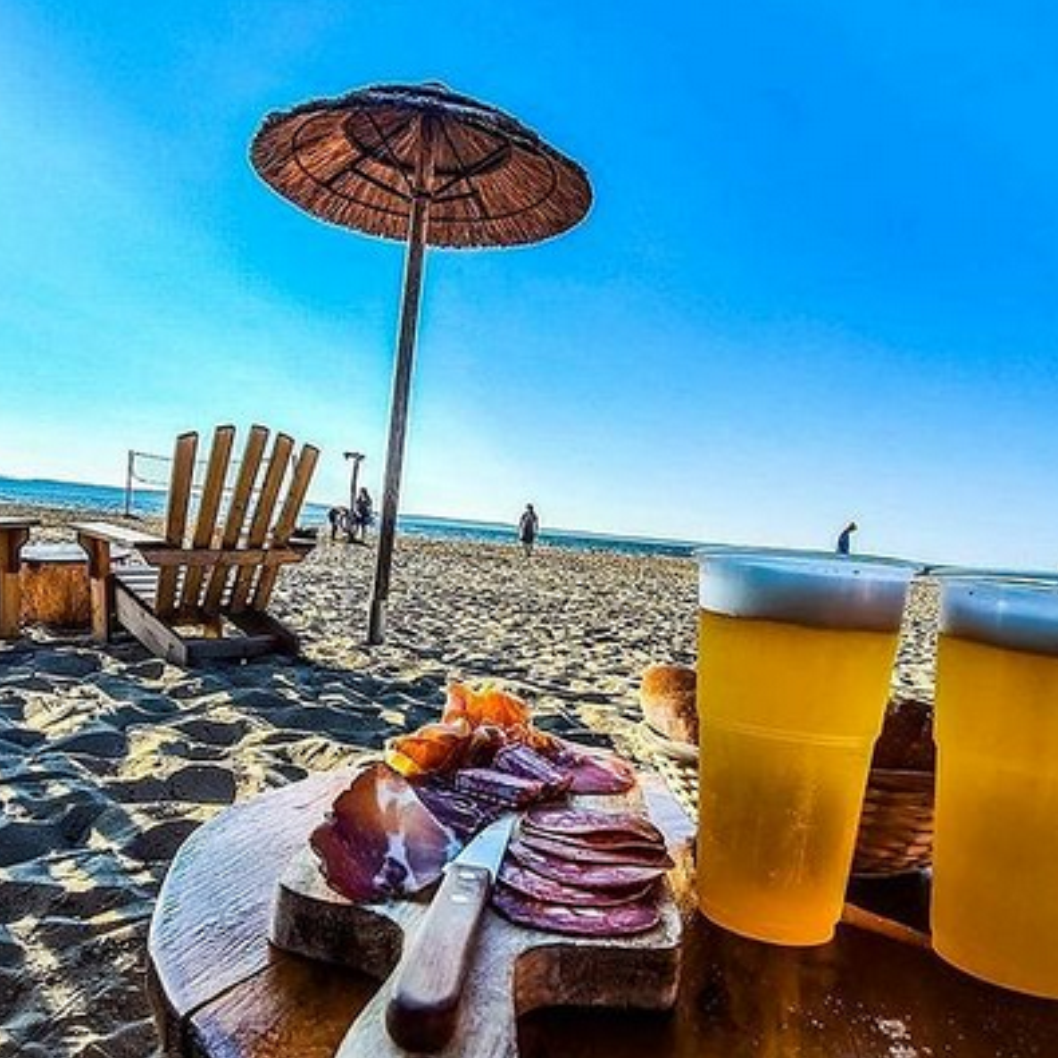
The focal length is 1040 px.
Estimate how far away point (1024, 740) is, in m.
0.505
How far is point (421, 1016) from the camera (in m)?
0.361
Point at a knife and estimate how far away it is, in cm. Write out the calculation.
Pixel: (445, 944)
Opposite edges: (405, 1048), (499, 818)
Apparent size = sqrt((499 - 405)^2 + (1048 - 818)^2) = 248 px
True size ≈ 9.7 cm
Depth = focal length * true size / apparent size = 1040 * 9.7 / 248 = 40.7 cm
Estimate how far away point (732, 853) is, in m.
0.561
